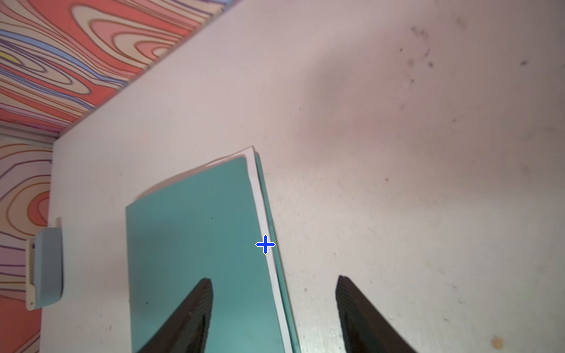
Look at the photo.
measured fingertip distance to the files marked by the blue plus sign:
12.3 cm
